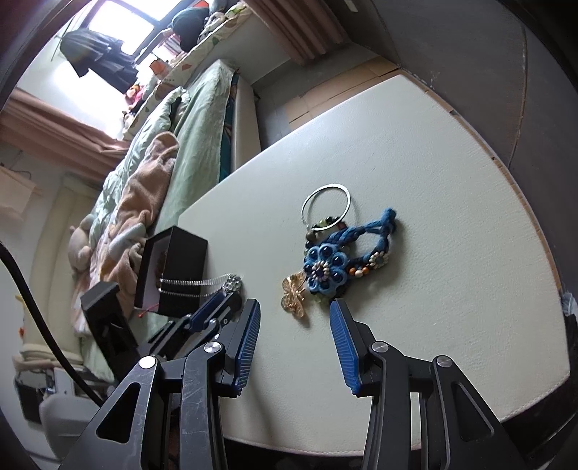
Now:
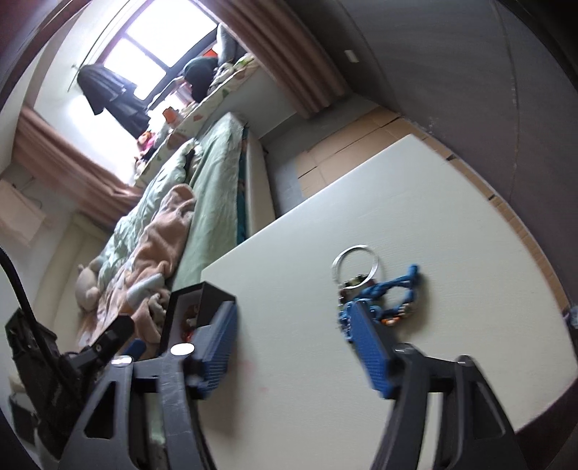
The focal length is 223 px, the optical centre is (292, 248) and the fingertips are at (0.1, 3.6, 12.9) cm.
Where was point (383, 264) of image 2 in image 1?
[357, 206]
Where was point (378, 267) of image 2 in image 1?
[350, 209]
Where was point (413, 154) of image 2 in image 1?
[400, 93]
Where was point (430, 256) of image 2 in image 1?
[409, 201]
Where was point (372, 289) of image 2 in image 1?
[341, 234]
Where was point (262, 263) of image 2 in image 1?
[233, 204]
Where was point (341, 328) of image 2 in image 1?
[305, 276]
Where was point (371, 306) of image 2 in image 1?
[336, 252]
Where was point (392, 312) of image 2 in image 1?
[362, 261]
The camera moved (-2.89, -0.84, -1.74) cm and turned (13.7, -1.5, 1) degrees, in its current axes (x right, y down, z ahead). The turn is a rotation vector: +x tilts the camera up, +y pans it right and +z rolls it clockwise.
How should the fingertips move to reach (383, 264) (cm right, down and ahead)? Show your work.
Match in image 1: (357, 206)
Lens distortion: too large to triangulate
Depth by eye ≈ 20.5 cm
Right of the camera ≈ 8.9 cm
Down from the camera ≈ 1.6 cm
Offset = (right, down, depth) - fingertips = (8.9, 1.6, 20.5) - (0.1, 3.6, 12.9) = (8.8, -2.0, 7.6) cm
If I closed now, would that point be between the fingertips? no
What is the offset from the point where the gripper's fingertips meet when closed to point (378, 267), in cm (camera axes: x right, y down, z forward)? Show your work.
Match in image 1: (350, 209)
Lens distortion: too large to triangulate
Depth by eye ≈ 20.8 cm
Right of the camera ≈ 8.4 cm
Down from the camera ≈ 1.9 cm
Offset = (right, down, depth) - fingertips = (8.4, 1.9, 20.8) - (0.1, 3.6, 12.9) = (8.3, -1.7, 7.9) cm
If I closed now, would that point be between the fingertips? no
